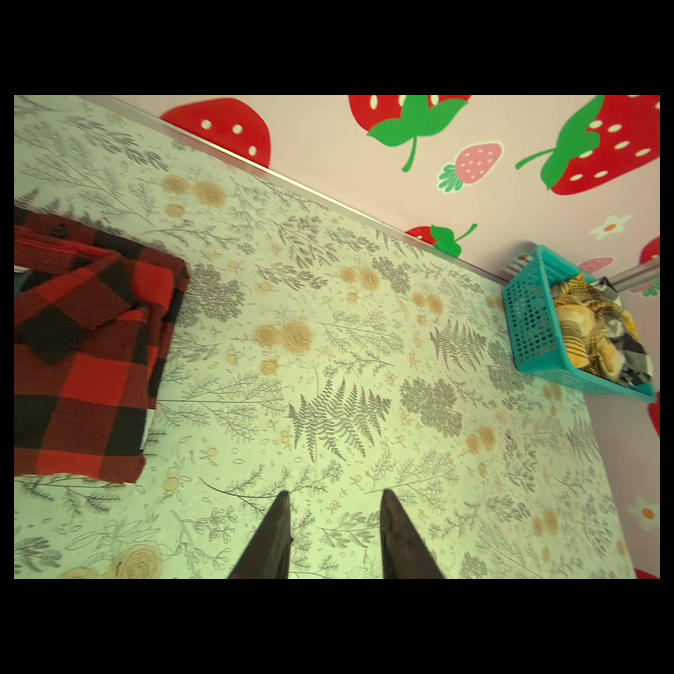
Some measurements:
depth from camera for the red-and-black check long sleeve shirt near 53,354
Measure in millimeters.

217 mm

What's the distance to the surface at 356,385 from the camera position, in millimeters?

375 mm

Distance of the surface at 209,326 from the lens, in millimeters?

319 mm

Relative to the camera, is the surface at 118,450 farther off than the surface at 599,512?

No

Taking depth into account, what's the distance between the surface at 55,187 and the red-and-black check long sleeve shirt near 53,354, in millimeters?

203 mm

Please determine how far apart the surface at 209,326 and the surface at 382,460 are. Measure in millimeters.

271 mm

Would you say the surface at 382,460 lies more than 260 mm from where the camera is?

Yes

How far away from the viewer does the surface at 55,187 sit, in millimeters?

303 mm

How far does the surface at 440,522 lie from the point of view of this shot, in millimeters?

359 mm

